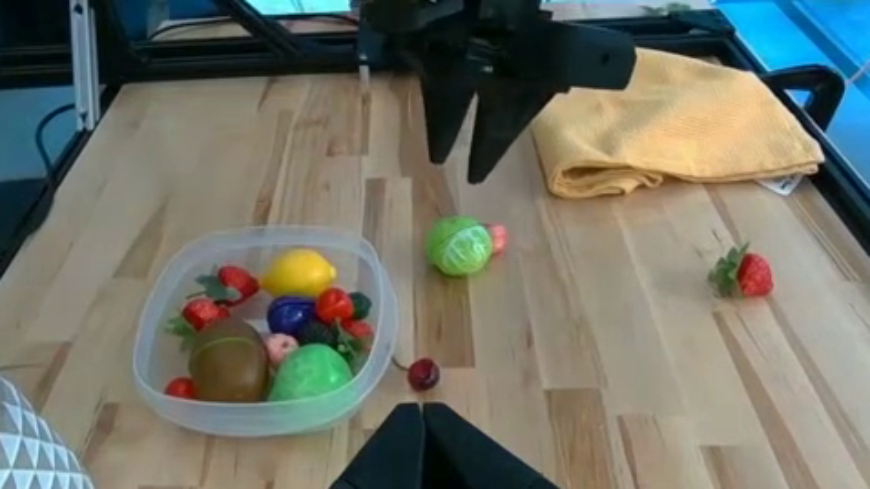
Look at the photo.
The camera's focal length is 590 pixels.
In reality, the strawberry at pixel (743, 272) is 4 cm wide.
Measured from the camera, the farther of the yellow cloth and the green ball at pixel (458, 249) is the yellow cloth.
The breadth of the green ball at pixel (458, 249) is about 5 cm.
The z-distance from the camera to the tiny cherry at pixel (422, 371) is 40 cm.
